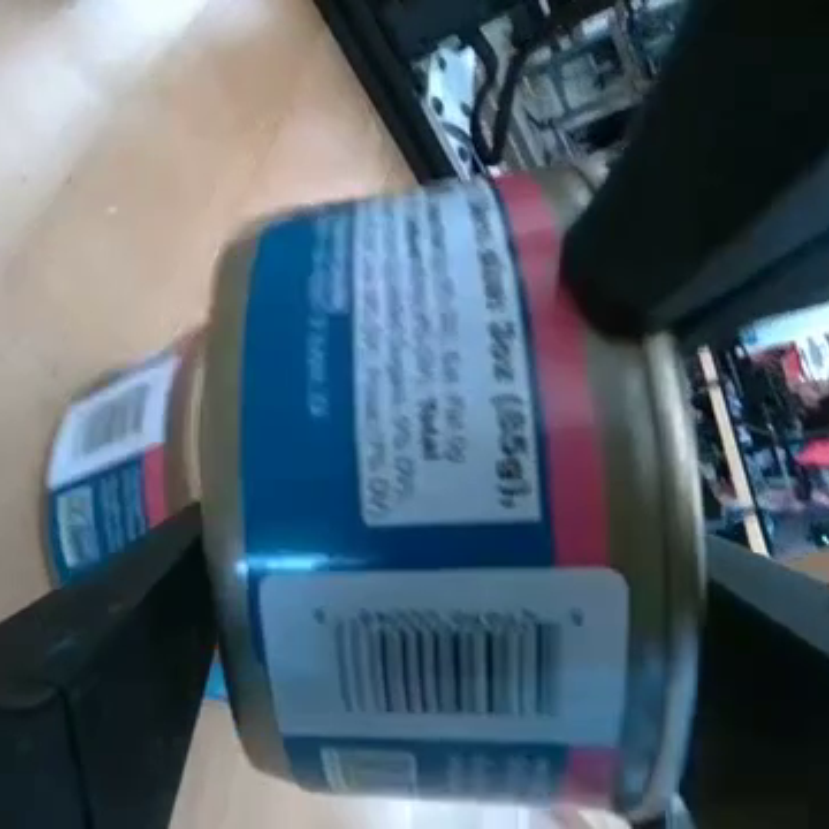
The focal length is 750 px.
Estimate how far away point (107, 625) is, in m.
0.068
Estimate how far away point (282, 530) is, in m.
0.075
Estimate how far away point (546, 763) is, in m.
0.079
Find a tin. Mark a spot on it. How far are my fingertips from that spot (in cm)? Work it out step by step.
Where the fingertips would meet: at (399, 538), depth ≈ 10.9 cm
Tin: at (450, 457), depth ≈ 7.2 cm
Forward = object depth - fingertip depth = 7.2 - 10.9 = -3.7 cm
Right of the fingertips ≈ 0.1 cm
Down from the fingertips ≈ -1.4 cm
Straight-line distance = √(forward² + right² + down²) = √((-3.7)² + 0.1² + (-1.4)²) = 4.0 cm
